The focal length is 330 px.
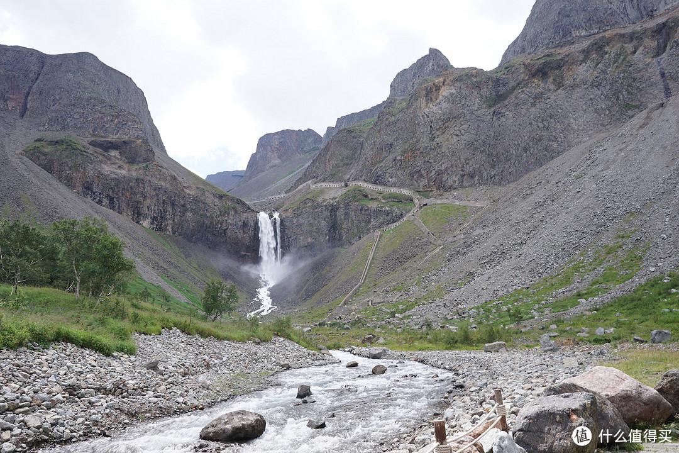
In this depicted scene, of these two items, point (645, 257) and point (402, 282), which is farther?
point (402, 282)

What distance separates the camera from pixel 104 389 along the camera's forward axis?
15008 millimetres

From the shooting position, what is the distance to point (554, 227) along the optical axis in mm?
57062

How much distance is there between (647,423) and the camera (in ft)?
29.5

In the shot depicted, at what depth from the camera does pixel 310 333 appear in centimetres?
5759

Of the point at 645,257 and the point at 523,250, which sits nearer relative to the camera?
the point at 645,257

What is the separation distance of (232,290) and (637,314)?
47430 millimetres

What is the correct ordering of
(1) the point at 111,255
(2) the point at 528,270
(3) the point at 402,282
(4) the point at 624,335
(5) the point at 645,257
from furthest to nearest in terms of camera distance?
(3) the point at 402,282
(2) the point at 528,270
(5) the point at 645,257
(1) the point at 111,255
(4) the point at 624,335

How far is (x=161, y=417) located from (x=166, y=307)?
41315 mm

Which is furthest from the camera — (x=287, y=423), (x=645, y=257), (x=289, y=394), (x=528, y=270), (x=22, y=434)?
(x=528, y=270)

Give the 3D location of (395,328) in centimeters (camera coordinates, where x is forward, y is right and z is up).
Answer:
(5259, 907, -1646)

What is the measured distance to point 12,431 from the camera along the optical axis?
10.8m

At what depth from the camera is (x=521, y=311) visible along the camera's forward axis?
130ft

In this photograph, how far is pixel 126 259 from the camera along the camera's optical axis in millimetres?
34344

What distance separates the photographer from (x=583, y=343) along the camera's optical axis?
87.9ft

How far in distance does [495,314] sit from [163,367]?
38965 mm

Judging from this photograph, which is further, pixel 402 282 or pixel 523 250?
pixel 402 282

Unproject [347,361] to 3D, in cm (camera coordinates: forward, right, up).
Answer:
(3512, 91, -1451)

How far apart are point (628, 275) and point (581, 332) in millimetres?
13355

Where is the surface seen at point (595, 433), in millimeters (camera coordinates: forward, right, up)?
(7953, 6244, -5033)

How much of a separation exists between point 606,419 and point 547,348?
2066 centimetres

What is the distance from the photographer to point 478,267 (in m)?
60.7

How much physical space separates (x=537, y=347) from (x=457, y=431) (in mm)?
22757
